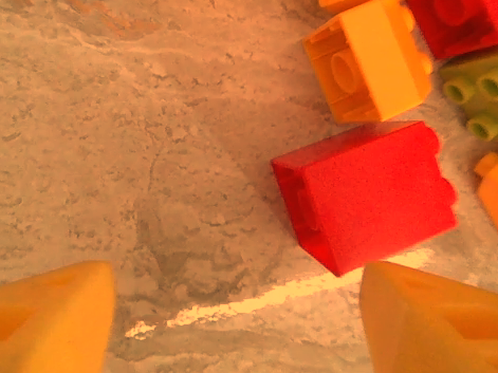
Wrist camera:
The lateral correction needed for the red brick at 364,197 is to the right.
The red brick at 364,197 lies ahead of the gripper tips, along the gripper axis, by 0.9 inches.
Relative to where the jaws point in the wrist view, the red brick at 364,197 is 0.3 inches up.
